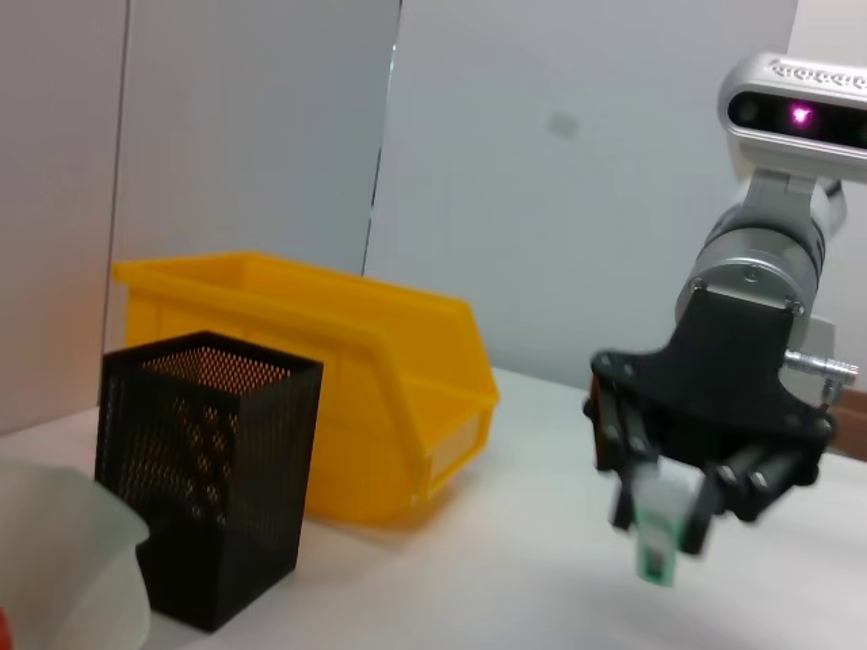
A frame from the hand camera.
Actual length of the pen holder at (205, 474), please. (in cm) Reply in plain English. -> The longest measurement of the pen holder at (205, 474) is around 13.8 centimetres.
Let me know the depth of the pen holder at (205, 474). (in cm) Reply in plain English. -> Relative to the camera, the pen holder at (205, 474) sits at a depth of 35.1 centimetres.
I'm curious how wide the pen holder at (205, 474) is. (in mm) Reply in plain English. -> To grasp the pen holder at (205, 474), the gripper must open about 97 millimetres.
